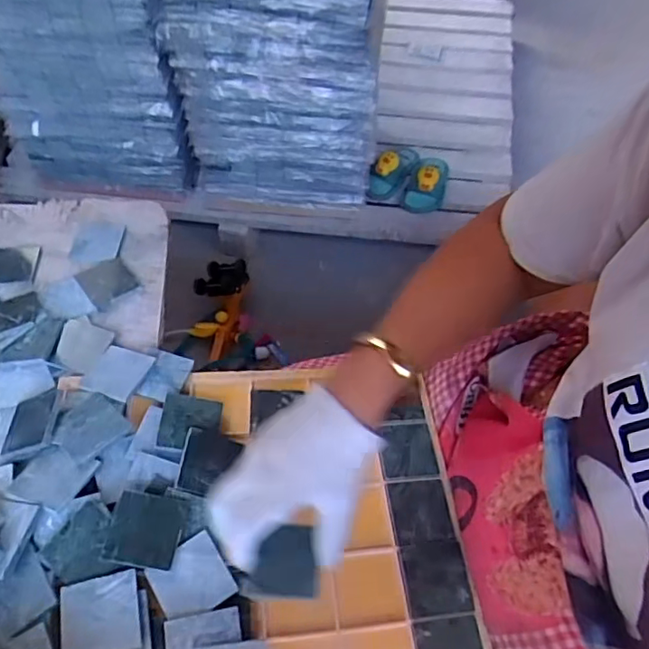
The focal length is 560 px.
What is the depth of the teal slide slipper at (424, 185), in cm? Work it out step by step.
Opposite edges: (424, 158), (424, 213)
Physical size across the view ≈ 12.5 cm
Size in pixels = 213 − 158 = 55 px
Distance from the camera = focal length × physical size ÷ size in pixels = 560 × 12.5 ÷ 55 = 127.3 cm
